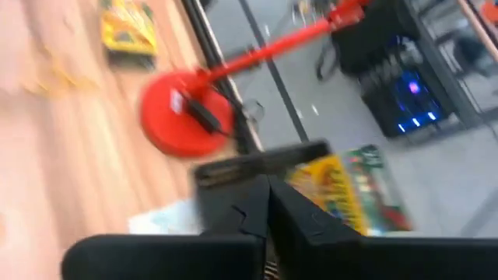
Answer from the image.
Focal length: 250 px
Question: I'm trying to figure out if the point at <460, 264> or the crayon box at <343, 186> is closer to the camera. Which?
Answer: It looks like the point at <460, 264> is nearer.

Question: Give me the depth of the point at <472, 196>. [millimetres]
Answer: 2527 millimetres.

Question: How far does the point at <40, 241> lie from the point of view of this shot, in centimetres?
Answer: The camera is 27.3 centimetres from the point at <40, 241>.

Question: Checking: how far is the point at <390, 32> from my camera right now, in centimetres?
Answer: I'd estimate 193.1 centimetres.

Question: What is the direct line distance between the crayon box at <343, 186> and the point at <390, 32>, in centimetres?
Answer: Roughly 220.0 centimetres in a straight line.

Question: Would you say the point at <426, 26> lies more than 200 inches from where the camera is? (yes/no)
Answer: No.

